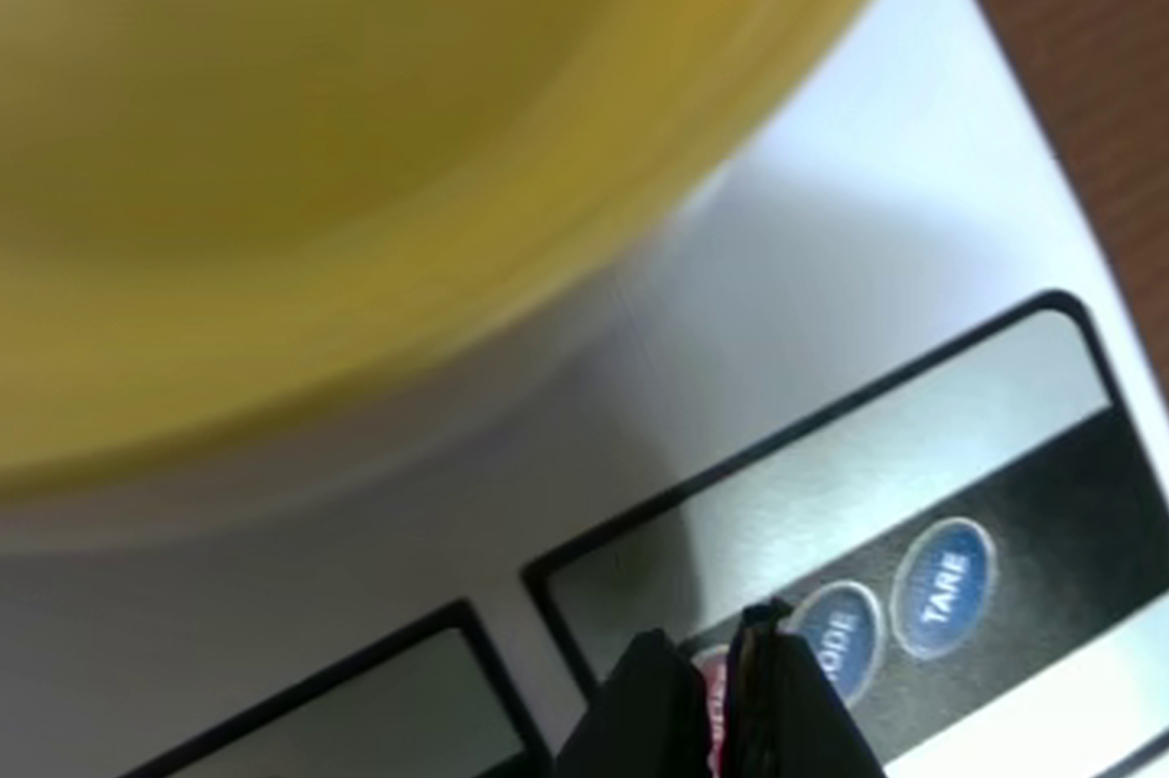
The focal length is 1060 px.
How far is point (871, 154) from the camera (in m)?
0.115
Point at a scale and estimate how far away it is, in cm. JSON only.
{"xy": [229, 721], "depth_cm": 10.0}
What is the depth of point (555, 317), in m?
0.107
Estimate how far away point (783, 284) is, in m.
0.112
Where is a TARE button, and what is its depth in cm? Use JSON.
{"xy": [952, 561], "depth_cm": 11.6}
